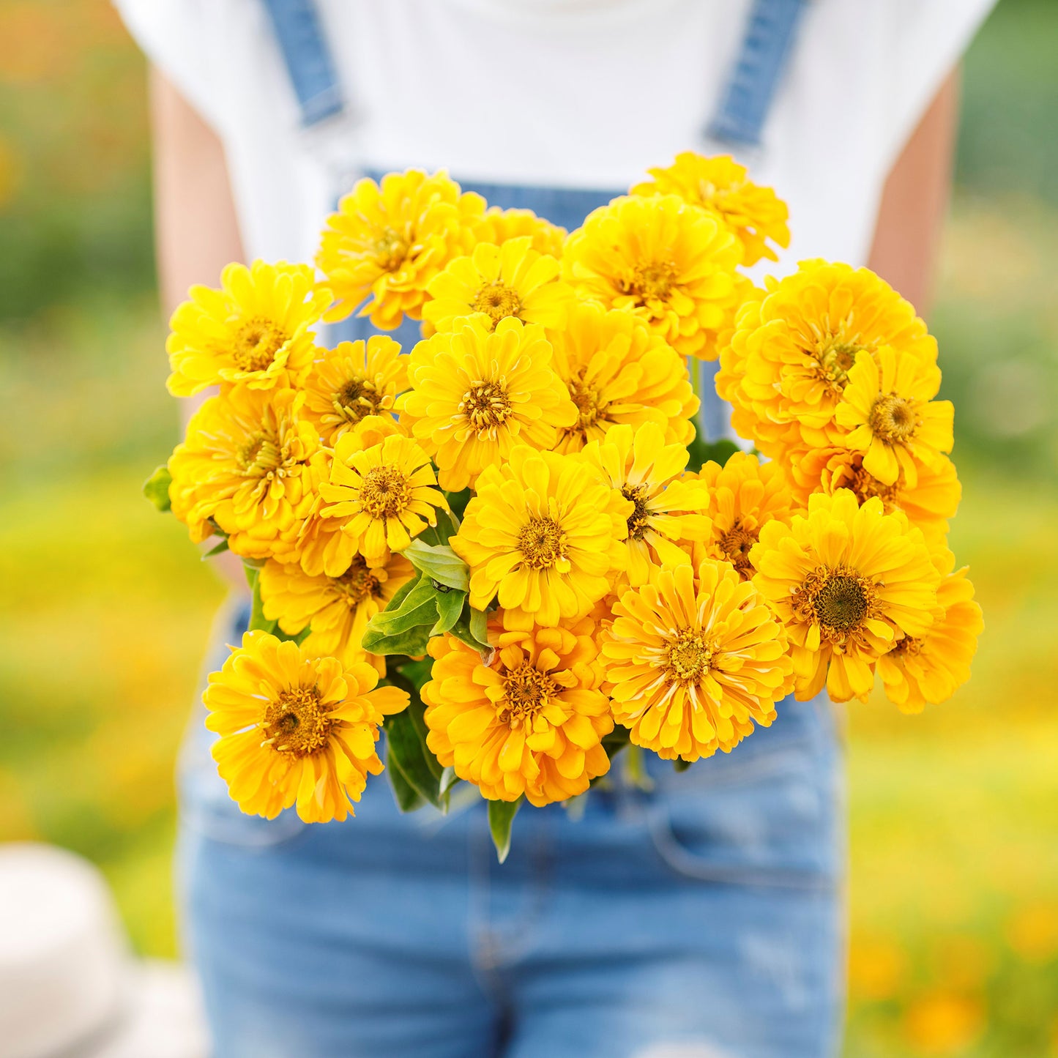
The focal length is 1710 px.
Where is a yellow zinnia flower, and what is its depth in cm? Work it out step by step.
Pixel: (844, 589)
Endpoints: (842, 701), (846, 489)
Size in the image = sqrt((846 - 842)^2 + (701 - 489)^2) = 212 px
Physical size ≈ 7.4 cm
Distance from the camera = focal length * physical size / size in the image = 1710 * 7.4 / 212 = 59.7 cm
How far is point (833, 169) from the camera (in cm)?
104.3
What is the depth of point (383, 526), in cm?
60.4
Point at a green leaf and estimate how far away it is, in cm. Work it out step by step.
Pixel: (418, 722)
Endpoints: (400, 672), (439, 793)
Size in the image = sqrt((439 - 400)^2 + (793 - 672)^2) = 127 px
Physical size ≈ 5.0 cm
Distance from the camera = focal length * physical size / size in the image = 1710 * 5.0 / 127 = 67.3 cm
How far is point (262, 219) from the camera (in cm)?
106.8
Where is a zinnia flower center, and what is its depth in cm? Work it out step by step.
Pixel: (835, 601)
Endpoints: (794, 594), (872, 608)
Size in the image = sqrt((872 - 794)^2 + (608 - 594)^2) = 79 px
Physical size ≈ 2.8 cm
Distance from the camera = focal length * physical size / size in the image = 1710 * 2.8 / 79 = 60.6 cm
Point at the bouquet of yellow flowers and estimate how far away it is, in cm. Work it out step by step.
Pixel: (559, 496)
Endpoints: (159, 503), (946, 458)
Size in the image = sqrt((946 - 159)^2 + (503 - 458)^2) = 788 px
Physical size ≈ 28.4 cm
Distance from the camera = focal length * physical size / size in the image = 1710 * 28.4 / 788 = 61.6 cm
